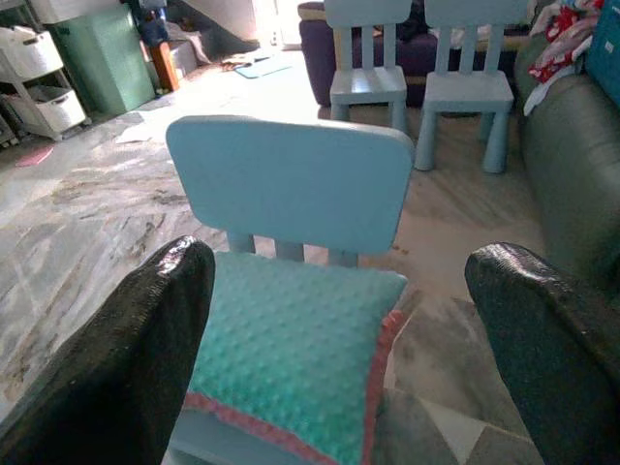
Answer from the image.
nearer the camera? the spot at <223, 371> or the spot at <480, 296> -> The spot at <480, 296>.
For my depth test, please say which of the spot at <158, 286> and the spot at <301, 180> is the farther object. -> The spot at <301, 180>.
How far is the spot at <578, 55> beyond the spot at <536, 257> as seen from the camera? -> About 97.0 cm.
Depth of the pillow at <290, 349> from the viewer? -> About 47.7 cm.
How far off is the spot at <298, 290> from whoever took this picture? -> About 54.3 cm.
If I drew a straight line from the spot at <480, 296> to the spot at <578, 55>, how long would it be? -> About 126.7 cm.
